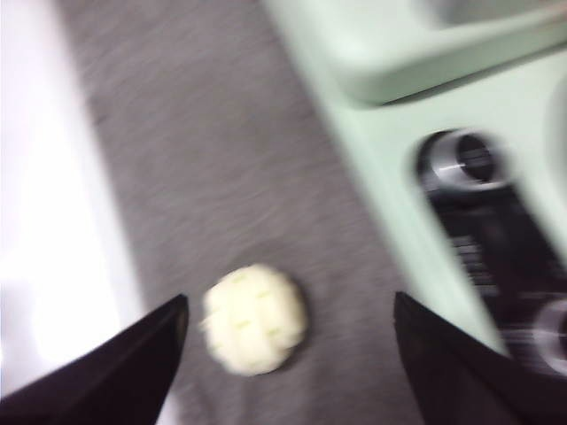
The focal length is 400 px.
Operator: What's the length of the vector from the surface at 486,407 to the surface at 282,354, in cm?
Robot: 14.8 cm
Operator: What distance is there between the surface at 19,79 and the surface at 69,102, in cm?
Robot: 4.4 cm
Operator: What's the range from the camera to the surface at 245,84, in cm?
Robot: 28.5 cm
Operator: Can you tell how far the surface at 23,224 is from the camera, in cm?
Robot: 25.7 cm
Operator: I'm wondering how far the surface at 23,224 is from the surface at 506,238. Give it in cm.
Robot: 28.2 cm
Operator: What's the distance to the surface at 282,354 from the camera position, in cm?
Robot: 21.0 cm
